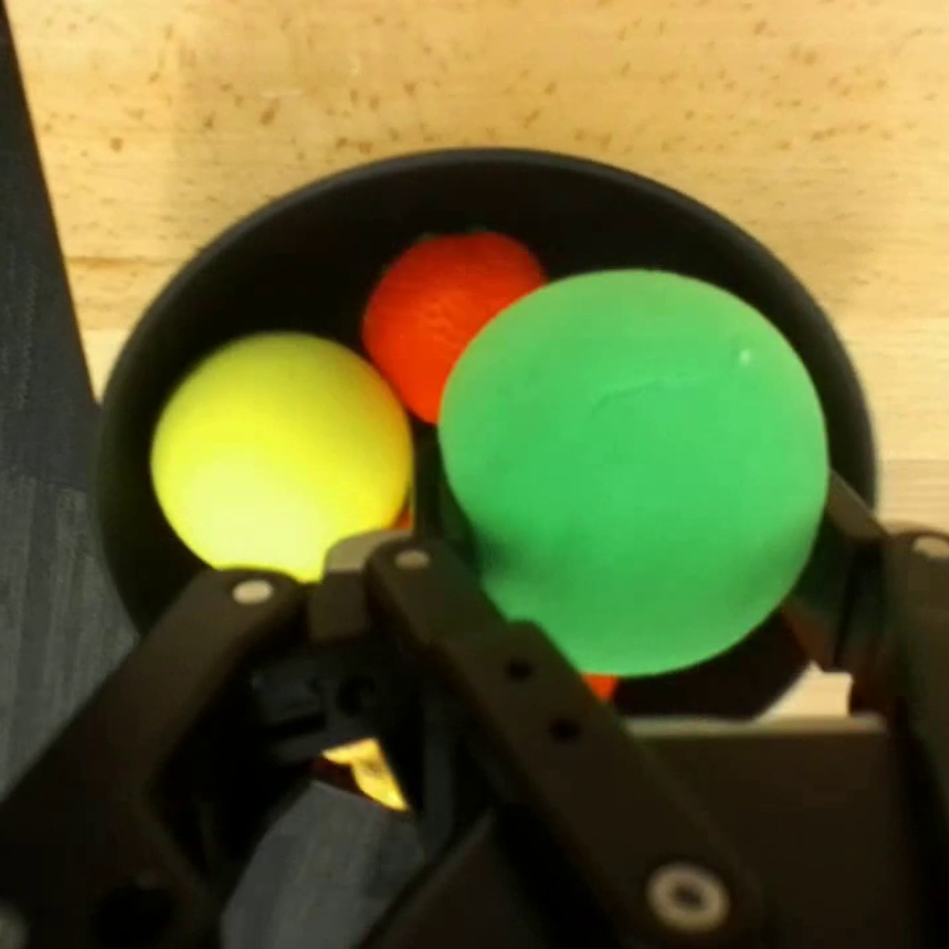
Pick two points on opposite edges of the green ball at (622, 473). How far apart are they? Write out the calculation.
Real size ≈ 5.3 cm
Edges: (470, 526), (819, 405)
Size in the image = √((819 − 470)² + (526 − 405)²) = 369 px
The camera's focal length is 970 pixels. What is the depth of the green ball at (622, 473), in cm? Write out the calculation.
Distance = focal length × real size / size in the image = 970 × 5.3 / 369 = 13.9 cm
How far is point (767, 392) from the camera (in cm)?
13.4
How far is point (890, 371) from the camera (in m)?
0.259
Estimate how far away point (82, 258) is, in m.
0.249
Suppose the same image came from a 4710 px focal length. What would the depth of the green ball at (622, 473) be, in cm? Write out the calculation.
Distance = focal length × real size / size in the image = 4710 × 5.3 / 369 = 67.7 cm
